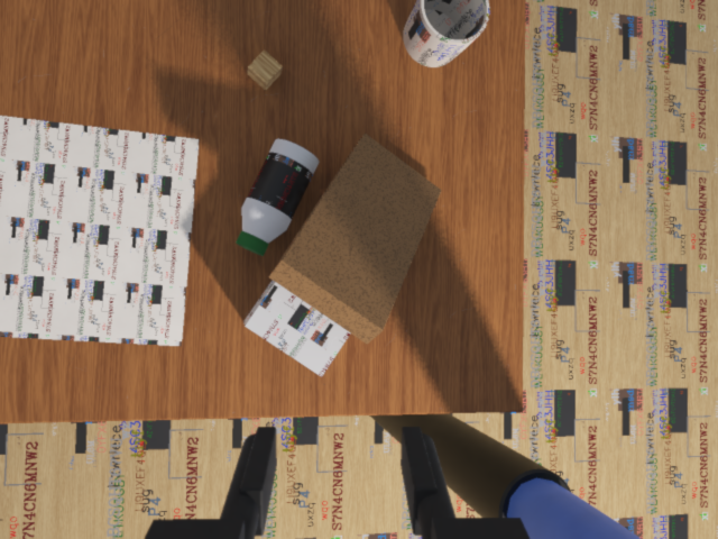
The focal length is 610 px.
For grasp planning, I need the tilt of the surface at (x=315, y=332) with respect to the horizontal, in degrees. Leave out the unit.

0

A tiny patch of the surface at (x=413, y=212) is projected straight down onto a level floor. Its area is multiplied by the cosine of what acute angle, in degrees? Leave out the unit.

36

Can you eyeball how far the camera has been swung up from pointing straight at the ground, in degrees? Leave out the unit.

12

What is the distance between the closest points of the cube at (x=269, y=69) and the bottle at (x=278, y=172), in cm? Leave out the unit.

5.8

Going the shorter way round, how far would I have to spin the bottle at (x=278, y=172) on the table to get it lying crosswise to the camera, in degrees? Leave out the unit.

65

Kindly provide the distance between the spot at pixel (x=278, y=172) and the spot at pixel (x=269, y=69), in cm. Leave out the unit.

11.2

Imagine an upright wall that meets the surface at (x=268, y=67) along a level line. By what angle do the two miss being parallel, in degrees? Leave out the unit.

89

